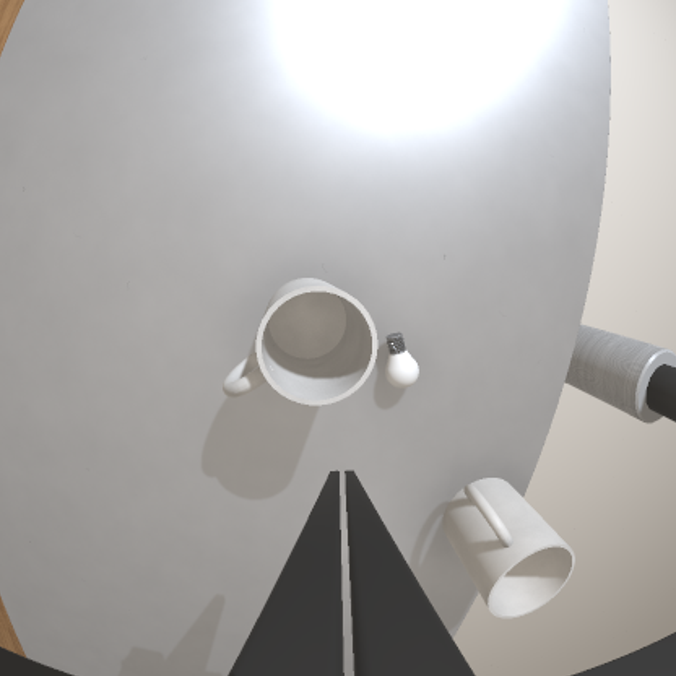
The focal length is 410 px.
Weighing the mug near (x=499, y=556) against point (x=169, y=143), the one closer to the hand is the mug near (x=499, y=556).
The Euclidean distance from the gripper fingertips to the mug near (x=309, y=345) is 19 centimeters.
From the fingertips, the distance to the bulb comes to 18 centimeters.
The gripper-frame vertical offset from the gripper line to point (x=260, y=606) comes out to 27 centimeters down.
